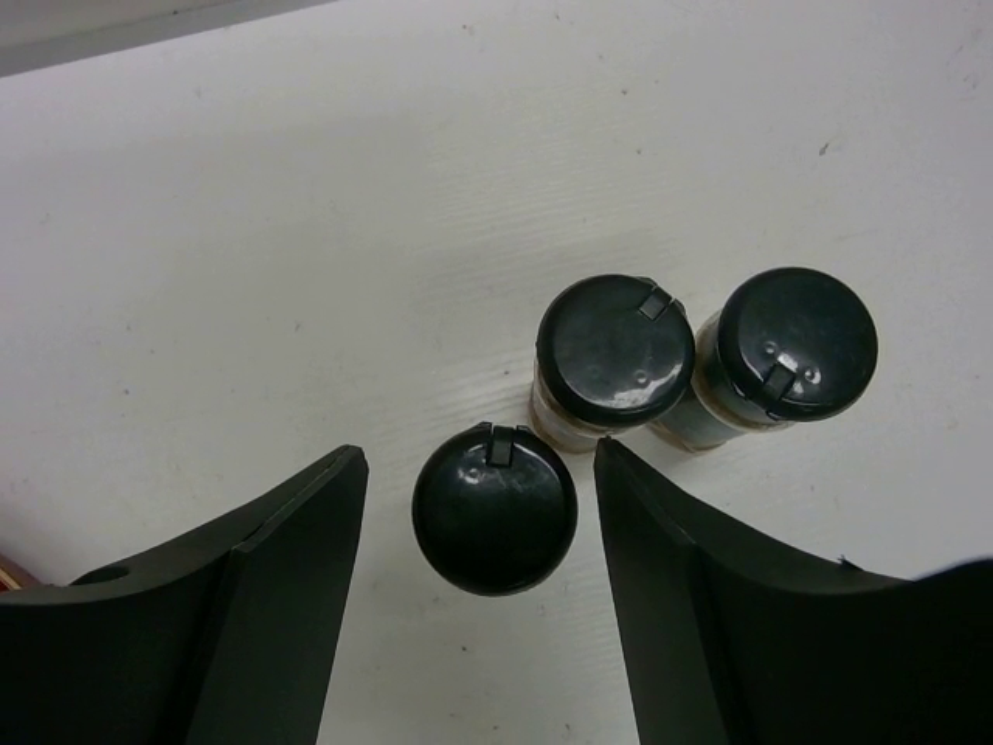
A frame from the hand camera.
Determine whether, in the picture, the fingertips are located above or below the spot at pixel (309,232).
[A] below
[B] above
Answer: [A] below
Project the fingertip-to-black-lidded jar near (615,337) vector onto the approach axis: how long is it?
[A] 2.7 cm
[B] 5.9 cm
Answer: [A] 2.7 cm
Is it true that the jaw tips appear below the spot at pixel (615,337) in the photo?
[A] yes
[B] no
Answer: [A] yes
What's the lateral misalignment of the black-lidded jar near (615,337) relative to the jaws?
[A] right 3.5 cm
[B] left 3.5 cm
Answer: [A] right 3.5 cm
